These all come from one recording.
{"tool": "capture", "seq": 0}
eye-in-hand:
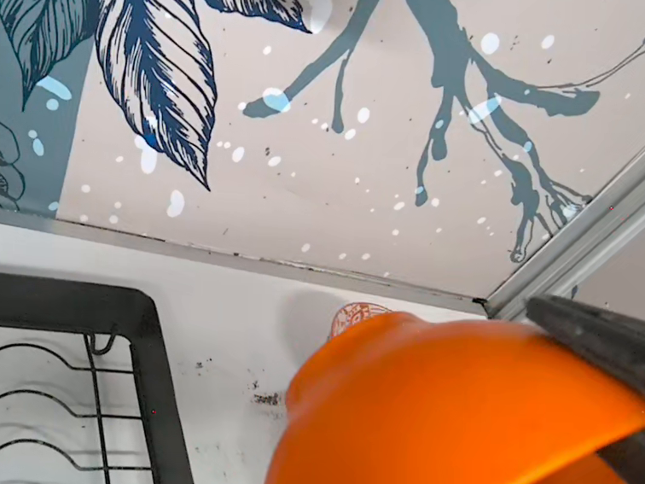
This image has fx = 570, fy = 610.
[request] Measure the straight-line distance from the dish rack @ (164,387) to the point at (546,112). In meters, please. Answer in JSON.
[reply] {"result_m": 0.458}
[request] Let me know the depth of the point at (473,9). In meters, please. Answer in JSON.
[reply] {"result_m": 0.539}
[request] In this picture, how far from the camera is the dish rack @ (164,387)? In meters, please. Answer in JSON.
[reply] {"result_m": 0.359}
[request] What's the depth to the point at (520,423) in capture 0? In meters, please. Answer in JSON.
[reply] {"result_m": 0.122}
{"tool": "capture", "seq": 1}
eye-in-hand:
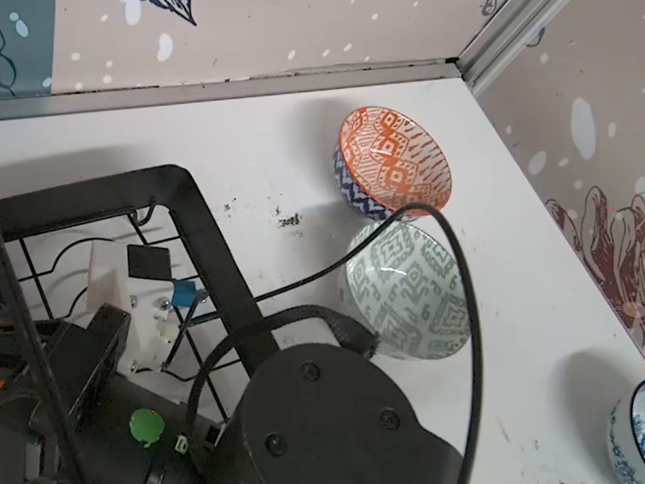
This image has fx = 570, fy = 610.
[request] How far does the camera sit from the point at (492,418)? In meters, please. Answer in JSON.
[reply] {"result_m": 0.560}
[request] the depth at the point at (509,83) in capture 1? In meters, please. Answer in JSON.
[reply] {"result_m": 0.850}
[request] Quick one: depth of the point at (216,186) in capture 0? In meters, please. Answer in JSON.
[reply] {"result_m": 0.567}
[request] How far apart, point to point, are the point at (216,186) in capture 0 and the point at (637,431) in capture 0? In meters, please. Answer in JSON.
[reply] {"result_m": 0.479}
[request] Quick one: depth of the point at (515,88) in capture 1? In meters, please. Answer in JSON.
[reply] {"result_m": 0.843}
